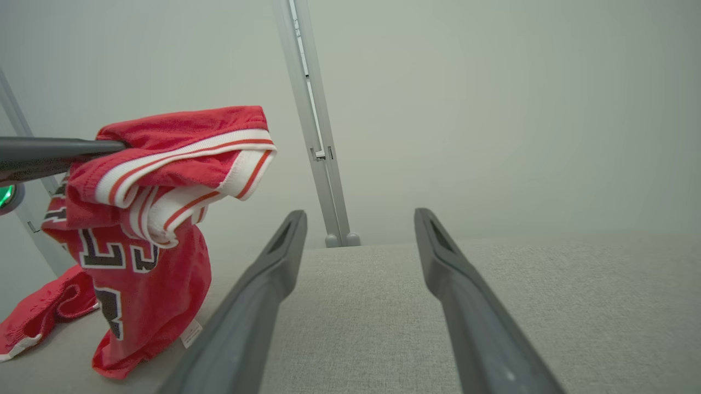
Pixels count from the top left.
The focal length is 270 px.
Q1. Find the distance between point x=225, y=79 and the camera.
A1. 70 cm

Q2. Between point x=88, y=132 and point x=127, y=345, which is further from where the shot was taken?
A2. point x=88, y=132

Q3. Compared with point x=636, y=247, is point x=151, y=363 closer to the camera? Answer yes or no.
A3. yes

